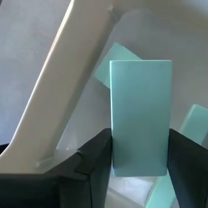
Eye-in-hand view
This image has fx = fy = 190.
the pale teal rectangular bar @ (140,116) z distance from camera:
3.7 in.
Image-frame vertical shift to point the jaws at the pale teal rectangular bar @ (140,116):
Up.
